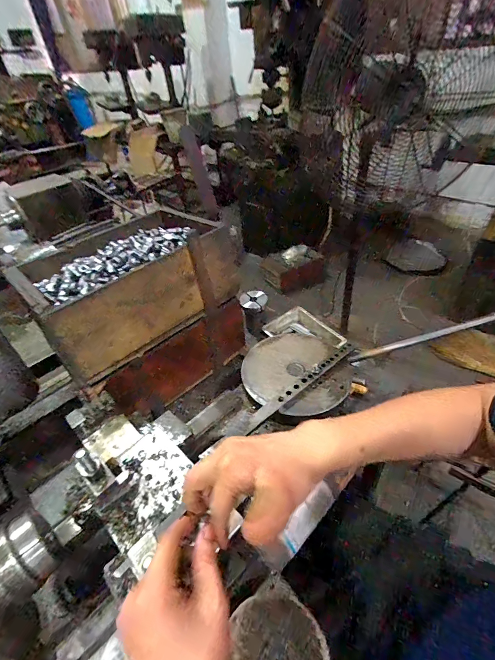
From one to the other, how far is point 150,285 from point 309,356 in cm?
30.7

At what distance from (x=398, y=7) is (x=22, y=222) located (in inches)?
47.75

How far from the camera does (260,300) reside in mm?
847

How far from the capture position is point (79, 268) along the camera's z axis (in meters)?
0.601

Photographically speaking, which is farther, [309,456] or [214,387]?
[214,387]

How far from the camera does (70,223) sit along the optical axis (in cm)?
111.0

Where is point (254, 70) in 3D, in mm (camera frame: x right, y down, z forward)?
(41, -1468, 1898)

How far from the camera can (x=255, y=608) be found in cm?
32.2

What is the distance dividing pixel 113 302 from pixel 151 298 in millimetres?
63

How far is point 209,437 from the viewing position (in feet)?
1.845

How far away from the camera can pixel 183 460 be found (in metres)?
0.427

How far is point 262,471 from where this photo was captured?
0.866ft

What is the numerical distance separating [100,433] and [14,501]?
6.79 inches

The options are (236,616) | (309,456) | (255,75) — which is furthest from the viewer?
(255,75)

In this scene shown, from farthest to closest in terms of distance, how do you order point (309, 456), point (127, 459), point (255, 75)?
point (255, 75), point (127, 459), point (309, 456)

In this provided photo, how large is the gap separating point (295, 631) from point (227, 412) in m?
0.311

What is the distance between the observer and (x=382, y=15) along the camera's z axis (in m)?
0.228

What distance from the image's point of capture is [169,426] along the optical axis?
0.530 m

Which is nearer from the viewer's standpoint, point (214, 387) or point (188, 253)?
point (188, 253)

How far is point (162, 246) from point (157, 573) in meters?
0.528

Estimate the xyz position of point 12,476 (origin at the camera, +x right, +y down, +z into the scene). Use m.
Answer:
(-0.368, 0.229, 0.526)

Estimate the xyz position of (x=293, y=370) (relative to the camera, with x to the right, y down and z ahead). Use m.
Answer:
(0.082, 0.071, 0.594)
